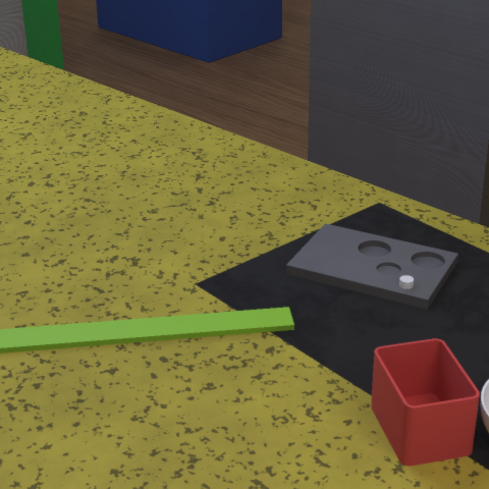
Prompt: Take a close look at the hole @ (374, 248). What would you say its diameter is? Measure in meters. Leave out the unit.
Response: 0.034

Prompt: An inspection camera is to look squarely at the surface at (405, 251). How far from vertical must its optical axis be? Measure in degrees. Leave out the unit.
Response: 0

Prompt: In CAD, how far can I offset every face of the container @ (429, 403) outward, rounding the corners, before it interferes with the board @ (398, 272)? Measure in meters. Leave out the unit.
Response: 0.128

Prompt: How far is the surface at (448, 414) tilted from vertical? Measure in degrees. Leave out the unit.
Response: 0

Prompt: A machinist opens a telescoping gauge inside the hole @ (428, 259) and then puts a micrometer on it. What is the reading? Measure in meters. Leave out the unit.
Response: 0.034

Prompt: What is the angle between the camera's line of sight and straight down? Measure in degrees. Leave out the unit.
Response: 61

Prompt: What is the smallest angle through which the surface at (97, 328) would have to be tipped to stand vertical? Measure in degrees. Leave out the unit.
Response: 90

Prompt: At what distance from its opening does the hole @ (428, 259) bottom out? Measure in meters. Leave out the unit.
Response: 0.006

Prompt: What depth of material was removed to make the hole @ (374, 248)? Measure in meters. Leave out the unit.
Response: 0.007

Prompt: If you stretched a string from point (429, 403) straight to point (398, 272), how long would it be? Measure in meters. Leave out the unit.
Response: 0.269

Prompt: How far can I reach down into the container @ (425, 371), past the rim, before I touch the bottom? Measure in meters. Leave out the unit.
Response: 0.053

